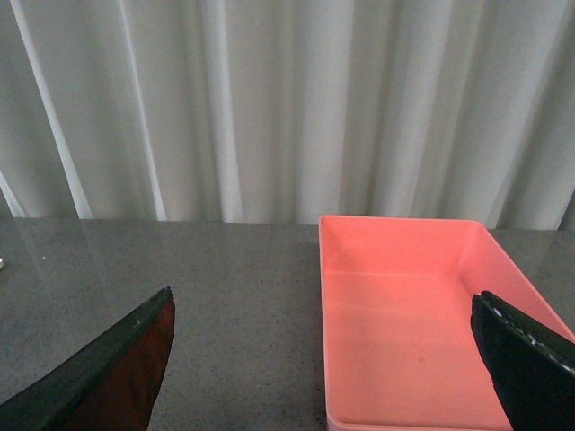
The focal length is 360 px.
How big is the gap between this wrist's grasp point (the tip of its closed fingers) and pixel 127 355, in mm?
49

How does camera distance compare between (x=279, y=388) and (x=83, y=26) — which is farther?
(x=83, y=26)

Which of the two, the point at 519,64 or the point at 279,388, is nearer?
the point at 279,388

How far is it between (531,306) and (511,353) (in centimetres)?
39.2

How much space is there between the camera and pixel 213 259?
638mm

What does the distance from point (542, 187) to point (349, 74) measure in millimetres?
441

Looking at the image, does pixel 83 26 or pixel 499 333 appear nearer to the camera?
pixel 499 333

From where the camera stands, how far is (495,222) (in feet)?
2.370

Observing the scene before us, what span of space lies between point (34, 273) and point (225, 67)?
18.53 inches

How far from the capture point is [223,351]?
18.03 inches

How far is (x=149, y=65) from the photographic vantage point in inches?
23.61

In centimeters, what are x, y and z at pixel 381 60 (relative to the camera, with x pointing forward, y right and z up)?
(60.0, 15.8, 26.9)

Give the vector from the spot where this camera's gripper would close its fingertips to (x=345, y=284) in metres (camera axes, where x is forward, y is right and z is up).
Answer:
(0.472, 0.084, -0.080)

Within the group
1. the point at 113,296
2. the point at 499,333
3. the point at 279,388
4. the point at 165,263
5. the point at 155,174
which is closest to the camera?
the point at 499,333

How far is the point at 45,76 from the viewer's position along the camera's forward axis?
604 millimetres

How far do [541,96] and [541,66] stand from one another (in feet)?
0.204

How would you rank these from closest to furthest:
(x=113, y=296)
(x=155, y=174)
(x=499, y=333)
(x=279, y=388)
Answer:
1. (x=499, y=333)
2. (x=279, y=388)
3. (x=113, y=296)
4. (x=155, y=174)

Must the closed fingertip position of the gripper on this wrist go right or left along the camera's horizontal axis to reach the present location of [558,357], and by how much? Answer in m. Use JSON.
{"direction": "right", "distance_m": 0.047}

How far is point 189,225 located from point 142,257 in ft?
0.429

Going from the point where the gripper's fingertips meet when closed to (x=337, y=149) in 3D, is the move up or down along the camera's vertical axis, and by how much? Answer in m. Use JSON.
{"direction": "up", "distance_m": 0.153}

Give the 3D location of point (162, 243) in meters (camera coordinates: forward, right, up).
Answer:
(0.681, -0.240, -0.046)

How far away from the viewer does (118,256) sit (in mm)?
643

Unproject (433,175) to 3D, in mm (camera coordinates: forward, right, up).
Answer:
(700, 286, 87)

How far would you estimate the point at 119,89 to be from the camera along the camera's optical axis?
659 mm

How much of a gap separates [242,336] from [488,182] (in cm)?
53.1

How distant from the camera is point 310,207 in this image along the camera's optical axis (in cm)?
74.5

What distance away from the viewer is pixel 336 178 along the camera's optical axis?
693 millimetres
